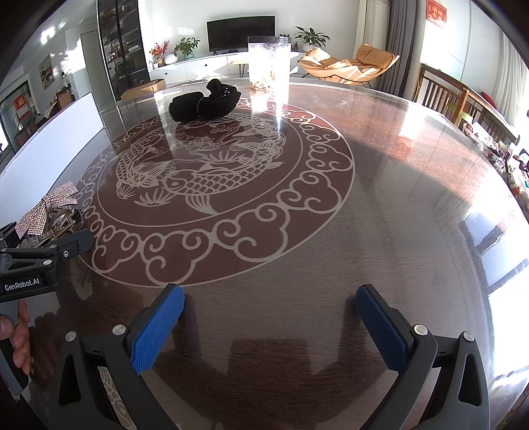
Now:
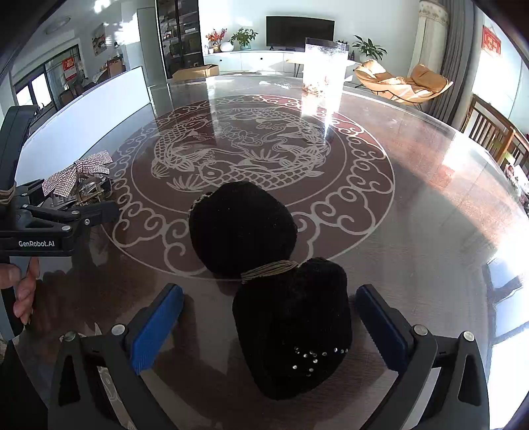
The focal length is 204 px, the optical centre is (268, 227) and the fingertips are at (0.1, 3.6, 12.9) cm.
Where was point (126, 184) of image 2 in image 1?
[96, 211]
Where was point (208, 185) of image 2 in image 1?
[174, 195]
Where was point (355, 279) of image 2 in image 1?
[334, 253]
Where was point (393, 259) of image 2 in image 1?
[366, 228]
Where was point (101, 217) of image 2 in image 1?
[78, 246]
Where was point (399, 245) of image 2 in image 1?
[370, 215]
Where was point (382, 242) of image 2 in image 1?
[351, 215]
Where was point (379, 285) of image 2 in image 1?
[359, 256]
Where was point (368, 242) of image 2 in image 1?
[338, 218]
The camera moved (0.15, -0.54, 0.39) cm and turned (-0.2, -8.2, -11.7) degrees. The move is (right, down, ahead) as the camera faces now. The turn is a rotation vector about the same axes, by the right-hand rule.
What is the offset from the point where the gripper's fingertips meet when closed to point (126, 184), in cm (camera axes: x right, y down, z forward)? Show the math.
Match in image 1: (96, 211)
Lens distortion: too large to triangulate
Depth ≈ 17.6 cm
Right of the camera ≈ -15.1 cm
Down from the camera ≈ -4.5 cm
Offset = (right, down, depth) − fingertips = (-15.1, -4.5, 17.6) − (0.1, 3.6, 12.9) = (-15.2, -8.1, 4.7) cm
If I closed now, would that point be between the fingertips? no
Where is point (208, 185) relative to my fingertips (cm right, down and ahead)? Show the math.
Match in image 1: (174, 195)
Lens distortion: small
Corrected for the turn = (174, 195) rotated by (0.2, 8.2, 11.7) degrees = (215, 181)
Parallax in x = 215 − 208 = 7 px, too small to triangulate
Depth ≈ 17.0 cm
Right of the camera ≈ -5.2 cm
Down from the camera ≈ -3.6 cm
Offset = (right, down, depth) − fingertips = (-5.2, -3.6, 17.0) − (0.1, 3.6, 12.9) = (-5.3, -7.2, 4.1) cm
If I closed now, would that point be between the fingertips? no
